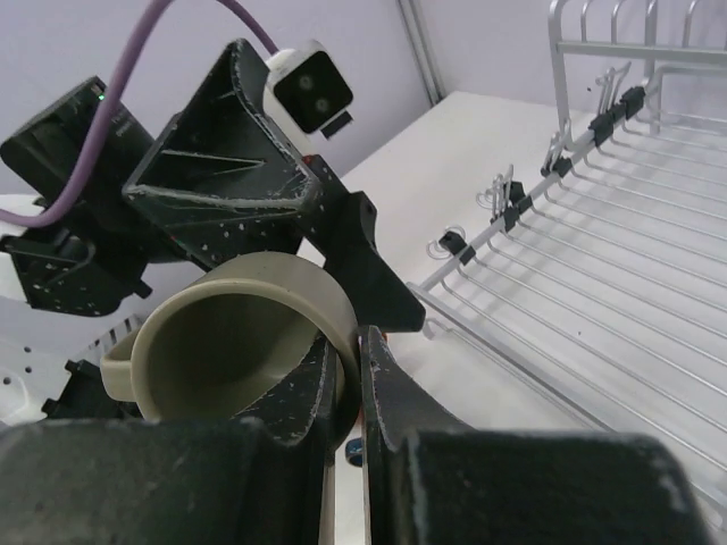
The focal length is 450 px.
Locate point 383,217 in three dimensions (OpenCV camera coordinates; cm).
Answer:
(3.1, -9.1, 69.1)

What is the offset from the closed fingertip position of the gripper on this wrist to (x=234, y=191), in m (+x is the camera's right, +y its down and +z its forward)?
(-0.046, -0.053, 0.023)

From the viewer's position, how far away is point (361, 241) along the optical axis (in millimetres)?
263

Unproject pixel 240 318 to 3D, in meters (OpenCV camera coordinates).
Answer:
(-0.047, 0.016, 0.170)

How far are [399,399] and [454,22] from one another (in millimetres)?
822

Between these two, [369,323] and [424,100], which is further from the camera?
[424,100]

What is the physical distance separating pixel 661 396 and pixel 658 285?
0.12 meters

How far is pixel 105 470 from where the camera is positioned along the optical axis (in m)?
0.03

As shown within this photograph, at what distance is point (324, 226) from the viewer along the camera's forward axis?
27.4 cm

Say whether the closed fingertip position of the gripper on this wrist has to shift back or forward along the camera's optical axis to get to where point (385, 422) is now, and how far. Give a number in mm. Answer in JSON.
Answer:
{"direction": "back", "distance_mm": 74}

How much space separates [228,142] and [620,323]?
1.315 feet

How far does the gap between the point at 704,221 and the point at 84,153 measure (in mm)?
558

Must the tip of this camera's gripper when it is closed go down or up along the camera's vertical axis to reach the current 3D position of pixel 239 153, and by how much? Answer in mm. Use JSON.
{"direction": "up", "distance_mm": 71}

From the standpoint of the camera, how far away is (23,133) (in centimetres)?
23.2

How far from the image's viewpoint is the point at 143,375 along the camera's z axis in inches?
5.05

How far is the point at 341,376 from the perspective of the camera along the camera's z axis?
0.10 metres

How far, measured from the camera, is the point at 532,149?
26.05 inches

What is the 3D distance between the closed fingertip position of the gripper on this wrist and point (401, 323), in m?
0.07

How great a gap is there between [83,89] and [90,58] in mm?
476

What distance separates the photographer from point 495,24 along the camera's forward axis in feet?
2.27

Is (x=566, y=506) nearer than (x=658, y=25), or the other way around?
(x=566, y=506)

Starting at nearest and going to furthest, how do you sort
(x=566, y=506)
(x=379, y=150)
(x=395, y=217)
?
(x=566, y=506) < (x=395, y=217) < (x=379, y=150)

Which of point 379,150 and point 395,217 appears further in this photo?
point 379,150

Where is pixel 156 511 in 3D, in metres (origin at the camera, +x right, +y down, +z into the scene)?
(-0.014, 0.016, 0.031)

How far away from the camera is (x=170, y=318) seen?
0.419ft

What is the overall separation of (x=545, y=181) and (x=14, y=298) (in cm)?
50.8

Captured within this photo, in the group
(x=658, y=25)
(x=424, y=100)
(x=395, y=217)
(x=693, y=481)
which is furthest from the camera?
(x=424, y=100)
